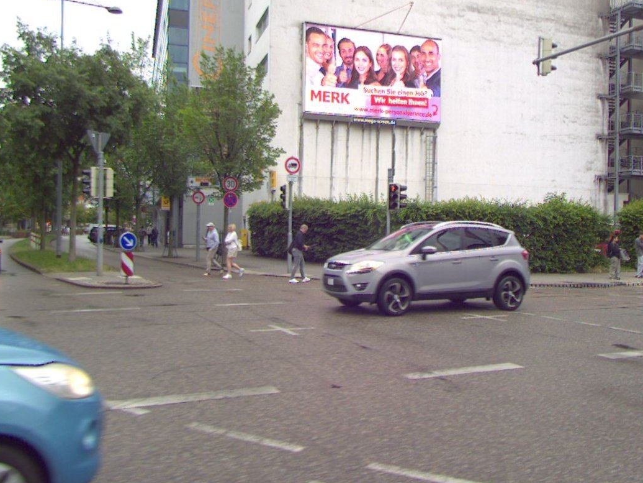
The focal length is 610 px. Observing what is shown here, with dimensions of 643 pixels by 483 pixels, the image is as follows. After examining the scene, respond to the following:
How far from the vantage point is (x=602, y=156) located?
44.8 meters

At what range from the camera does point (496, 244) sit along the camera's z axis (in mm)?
12241

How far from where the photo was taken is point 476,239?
11.9 meters

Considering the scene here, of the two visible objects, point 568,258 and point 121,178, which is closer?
point 568,258

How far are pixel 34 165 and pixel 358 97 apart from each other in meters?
19.1

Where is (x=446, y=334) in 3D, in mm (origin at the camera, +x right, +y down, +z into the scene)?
(1781, 1271, 8687)

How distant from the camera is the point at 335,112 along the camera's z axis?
37.9m

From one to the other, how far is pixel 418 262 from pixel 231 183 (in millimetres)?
14406

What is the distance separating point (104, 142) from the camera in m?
20.6

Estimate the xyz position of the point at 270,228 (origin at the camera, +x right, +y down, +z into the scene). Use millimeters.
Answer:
(-2590, -628, 30968)

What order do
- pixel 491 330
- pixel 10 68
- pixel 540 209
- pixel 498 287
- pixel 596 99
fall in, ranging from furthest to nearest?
1. pixel 596 99
2. pixel 540 209
3. pixel 10 68
4. pixel 498 287
5. pixel 491 330

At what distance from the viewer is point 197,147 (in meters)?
23.7

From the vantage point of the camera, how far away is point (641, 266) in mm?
23767

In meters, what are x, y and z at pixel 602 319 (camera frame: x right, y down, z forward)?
(4.84, 1.29, 10.44)

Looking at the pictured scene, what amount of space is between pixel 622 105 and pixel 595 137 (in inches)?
363

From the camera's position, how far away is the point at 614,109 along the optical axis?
43786mm

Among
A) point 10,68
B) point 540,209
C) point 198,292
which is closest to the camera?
point 198,292

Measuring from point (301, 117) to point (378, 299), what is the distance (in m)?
26.7

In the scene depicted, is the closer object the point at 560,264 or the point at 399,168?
the point at 560,264

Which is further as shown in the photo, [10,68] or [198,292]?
[10,68]

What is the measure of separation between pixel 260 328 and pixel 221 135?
16.2 m

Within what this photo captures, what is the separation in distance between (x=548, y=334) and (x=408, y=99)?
105 ft

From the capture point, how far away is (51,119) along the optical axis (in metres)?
19.8
